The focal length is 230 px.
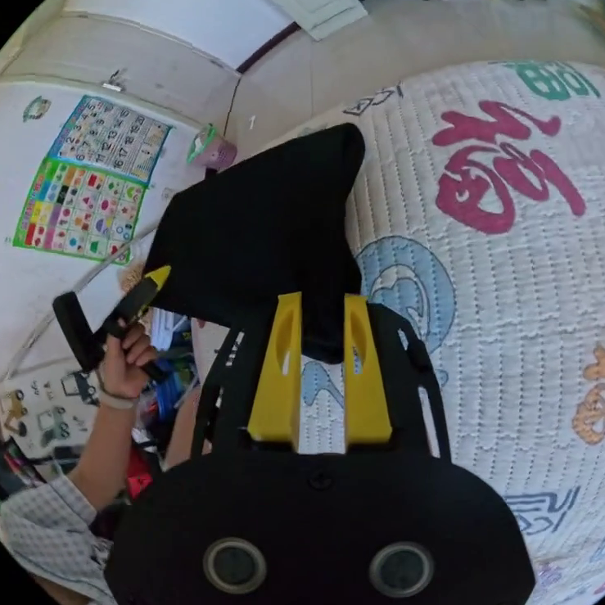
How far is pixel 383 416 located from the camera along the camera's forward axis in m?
0.061

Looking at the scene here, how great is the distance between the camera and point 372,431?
5.8cm

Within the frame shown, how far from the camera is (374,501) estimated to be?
0.038 metres

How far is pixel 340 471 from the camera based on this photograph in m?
0.045

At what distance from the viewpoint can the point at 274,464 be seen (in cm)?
4.7

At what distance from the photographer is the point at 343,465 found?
46 mm

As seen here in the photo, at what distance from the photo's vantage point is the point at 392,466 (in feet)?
0.143

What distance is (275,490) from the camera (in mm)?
42

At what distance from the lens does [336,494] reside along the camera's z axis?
4.0cm

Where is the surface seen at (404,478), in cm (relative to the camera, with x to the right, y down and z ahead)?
(2.3, 4.1, 4.1)
